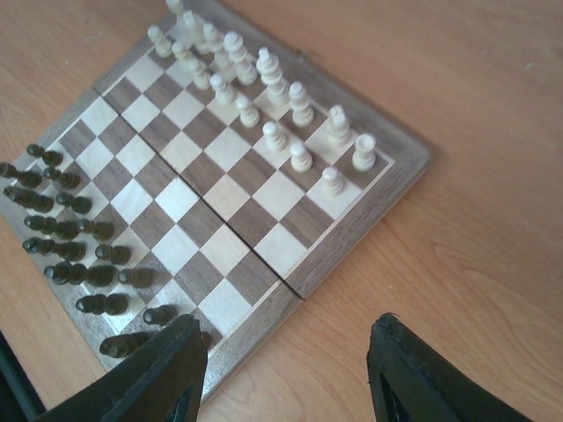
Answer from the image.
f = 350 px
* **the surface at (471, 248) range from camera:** 25.5 cm
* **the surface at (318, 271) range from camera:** 24.7 cm
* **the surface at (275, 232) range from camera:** 26.1 cm
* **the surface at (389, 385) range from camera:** 7.9 cm
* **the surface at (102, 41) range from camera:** 38.4 cm
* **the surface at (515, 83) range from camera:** 28.1 cm
